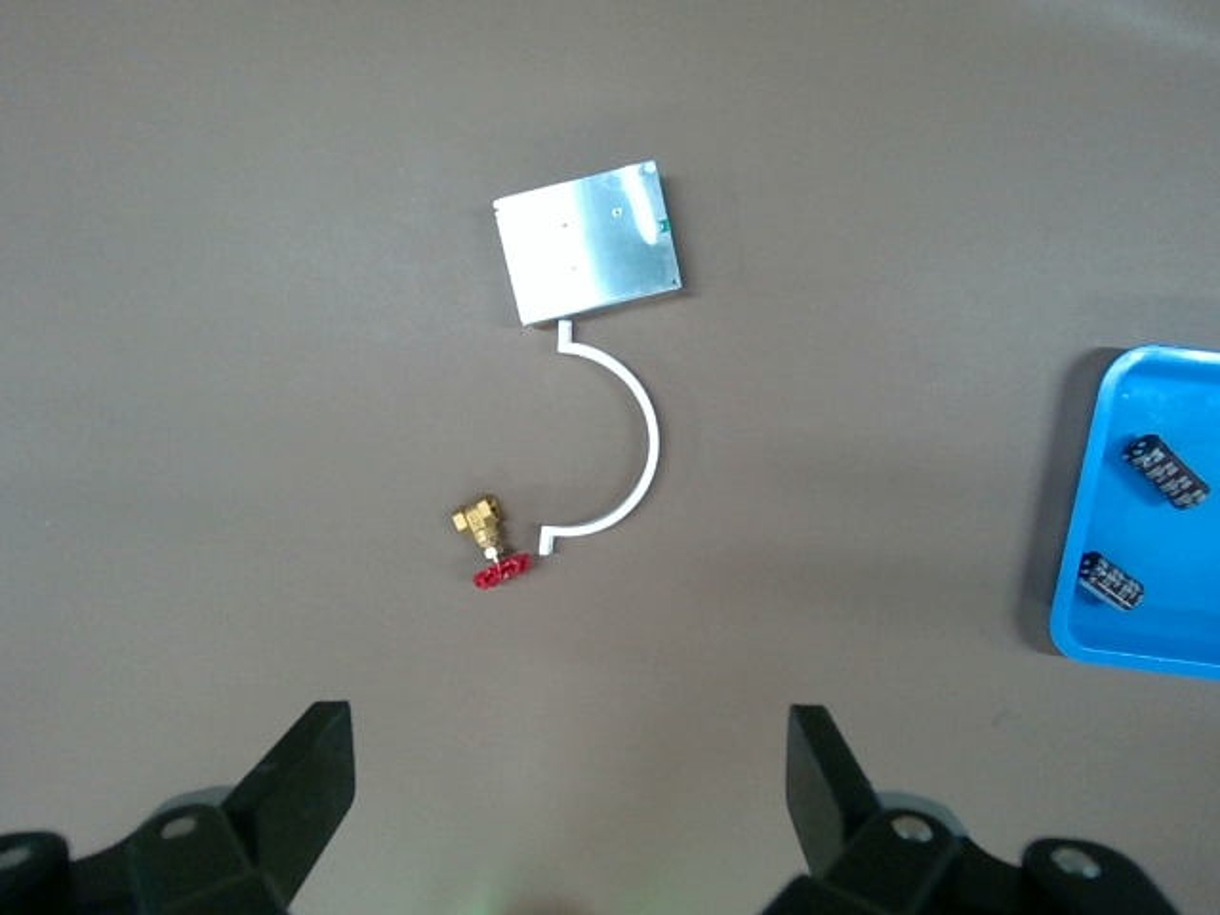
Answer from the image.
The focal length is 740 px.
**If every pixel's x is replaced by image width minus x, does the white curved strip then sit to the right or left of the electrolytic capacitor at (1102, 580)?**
right

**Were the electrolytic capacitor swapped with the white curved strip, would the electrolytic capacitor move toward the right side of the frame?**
no

